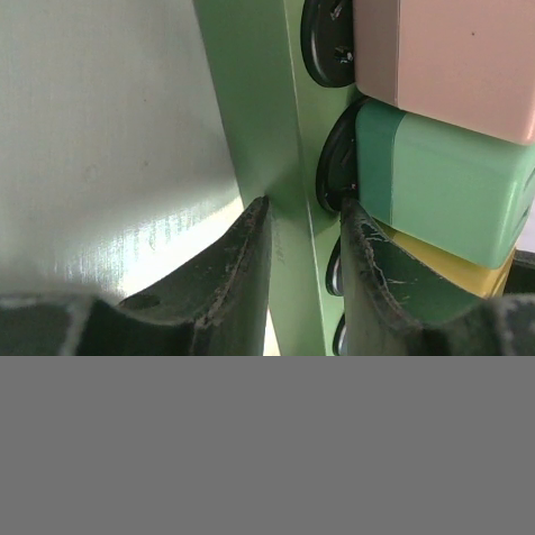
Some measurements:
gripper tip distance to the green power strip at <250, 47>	6 cm
